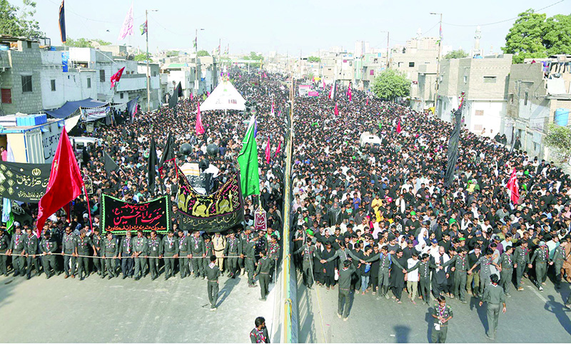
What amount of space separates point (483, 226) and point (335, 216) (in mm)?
3459

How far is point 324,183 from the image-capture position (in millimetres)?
14891

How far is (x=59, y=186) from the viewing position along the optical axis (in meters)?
10.1

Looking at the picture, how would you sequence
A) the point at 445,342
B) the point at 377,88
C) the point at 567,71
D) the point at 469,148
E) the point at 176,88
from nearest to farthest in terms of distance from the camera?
1. the point at 445,342
2. the point at 469,148
3. the point at 567,71
4. the point at 176,88
5. the point at 377,88

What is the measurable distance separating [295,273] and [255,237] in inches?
54.9

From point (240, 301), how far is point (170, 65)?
55564 mm

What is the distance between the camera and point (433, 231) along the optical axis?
11062mm

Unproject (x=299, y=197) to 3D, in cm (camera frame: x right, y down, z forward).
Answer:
(38, 69, 1403)

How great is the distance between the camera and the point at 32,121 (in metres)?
14.1

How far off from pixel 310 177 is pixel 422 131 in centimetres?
1442

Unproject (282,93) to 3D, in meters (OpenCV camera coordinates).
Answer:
(-0.42, -10.39, 66.88)

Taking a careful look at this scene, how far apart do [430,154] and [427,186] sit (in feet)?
23.0

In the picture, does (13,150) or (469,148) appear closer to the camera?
(13,150)

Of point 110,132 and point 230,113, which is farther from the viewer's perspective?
point 230,113

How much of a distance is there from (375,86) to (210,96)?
33297mm

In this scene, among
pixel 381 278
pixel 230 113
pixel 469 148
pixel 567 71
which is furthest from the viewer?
pixel 230 113

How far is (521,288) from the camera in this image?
10047 millimetres

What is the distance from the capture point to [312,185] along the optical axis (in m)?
15.0

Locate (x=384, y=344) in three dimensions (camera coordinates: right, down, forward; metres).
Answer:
(1.47, 2.55, 7.56)

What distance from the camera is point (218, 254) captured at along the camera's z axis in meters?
10.4

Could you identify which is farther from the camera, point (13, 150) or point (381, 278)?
point (13, 150)

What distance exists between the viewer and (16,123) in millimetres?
13734

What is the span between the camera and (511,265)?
9398 millimetres
